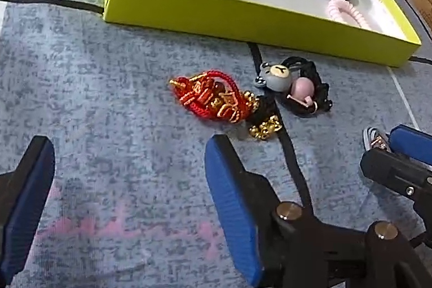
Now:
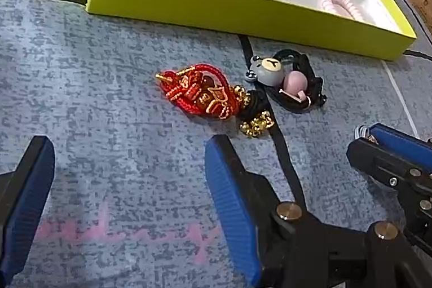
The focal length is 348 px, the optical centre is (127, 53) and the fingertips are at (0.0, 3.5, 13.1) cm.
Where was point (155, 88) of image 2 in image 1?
[169, 93]
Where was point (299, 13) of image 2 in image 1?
[306, 21]
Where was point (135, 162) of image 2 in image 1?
[150, 163]
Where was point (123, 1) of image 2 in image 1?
[138, 11]
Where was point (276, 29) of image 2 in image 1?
[284, 37]
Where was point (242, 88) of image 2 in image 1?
[252, 94]
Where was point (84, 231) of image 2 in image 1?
[102, 227]
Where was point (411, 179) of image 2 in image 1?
[430, 187]
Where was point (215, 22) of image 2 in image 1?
[226, 31]
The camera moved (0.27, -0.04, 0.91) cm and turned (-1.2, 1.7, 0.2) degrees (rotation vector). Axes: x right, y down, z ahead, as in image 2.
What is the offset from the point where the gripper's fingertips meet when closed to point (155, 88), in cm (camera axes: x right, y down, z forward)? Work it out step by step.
Same point in image 1: (169, 93)
Lens distortion: small
With the camera's turn undone = (169, 93) rotated by (1.2, -1.7, -0.2) degrees = (159, 85)
Disparity in x = 159 - 155 = 4 px, too small to triangulate
Estimated depth ≈ 16.7 cm
Right of the camera = (x - centre x) * depth / focal length = (155 - 127) * 16.7 / 348 = 1.3 cm
Down from the camera = (y - centre y) * depth / focal length = (88 - 53) * 16.7 / 348 = 1.7 cm
Offset = (right, down, depth) - fingertips = (1.3, 1.7, 16.7) - (0.0, 3.5, 13.1) = (1.3, -1.8, 3.6) cm
Between the fingers? no
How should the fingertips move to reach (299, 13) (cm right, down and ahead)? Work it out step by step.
Same point in image 1: (306, 21)
Lens distortion: too large to triangulate
Estimated depth ≈ 19.1 cm
Right of the camera ≈ 10.3 cm
Down from the camera ≈ -2.5 cm
Offset = (right, down, depth) - fingertips = (10.3, -2.5, 19.1) - (0.0, 3.5, 13.1) = (10.3, -6.0, 6.0) cm
Between the fingers? no
